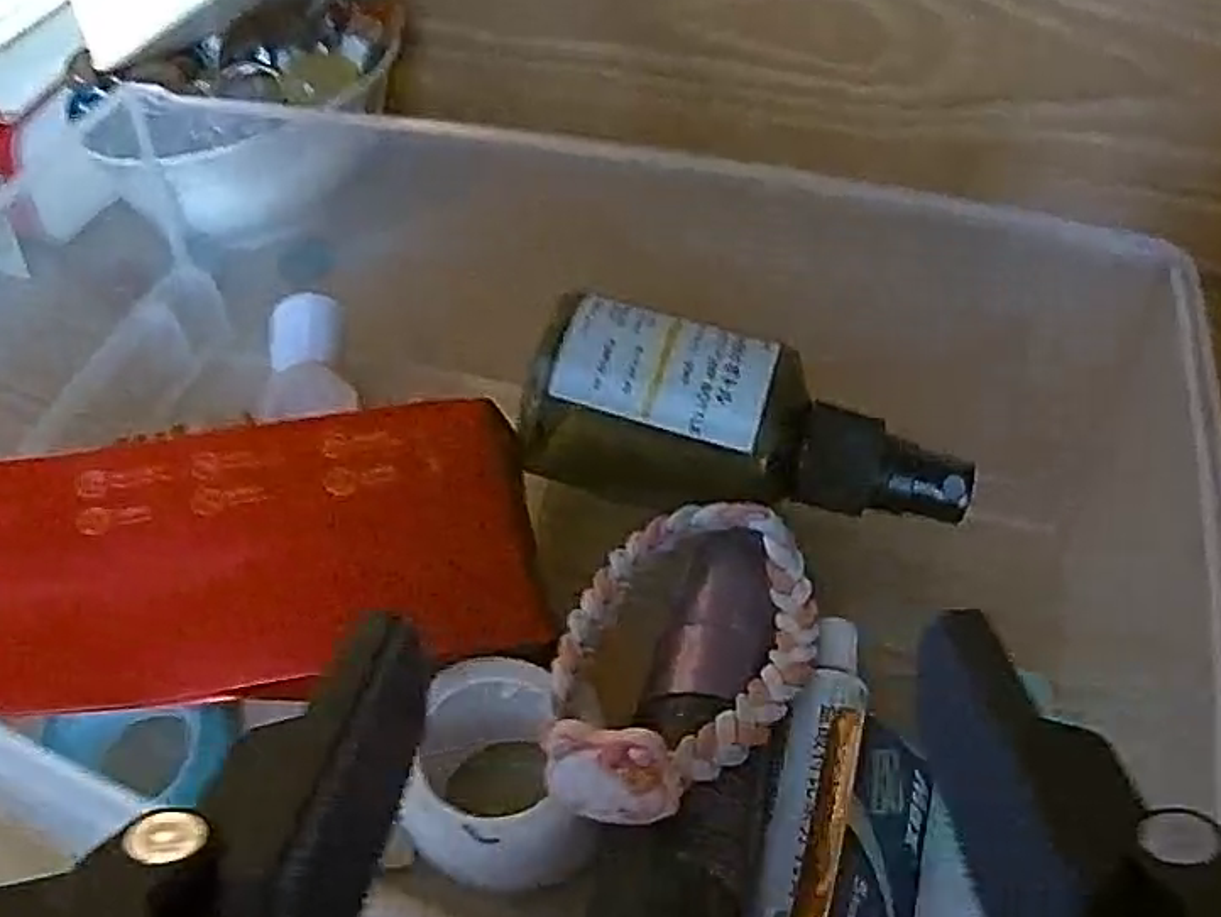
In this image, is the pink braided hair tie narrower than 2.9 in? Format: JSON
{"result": true}
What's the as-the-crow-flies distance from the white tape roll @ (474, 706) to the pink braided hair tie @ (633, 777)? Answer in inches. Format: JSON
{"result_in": 1.5}
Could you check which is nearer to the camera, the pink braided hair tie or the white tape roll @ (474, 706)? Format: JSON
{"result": "pink braided hair tie"}
